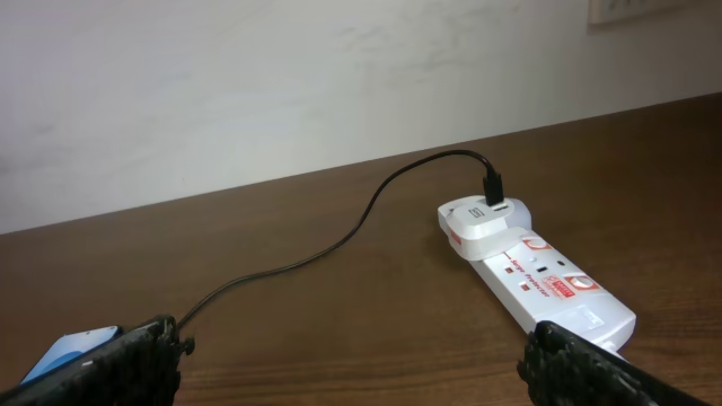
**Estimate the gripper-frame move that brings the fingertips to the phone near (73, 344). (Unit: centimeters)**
The gripper should go 28.9 cm left, 21.3 cm down and 20.0 cm forward.

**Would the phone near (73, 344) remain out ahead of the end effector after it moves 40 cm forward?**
No.

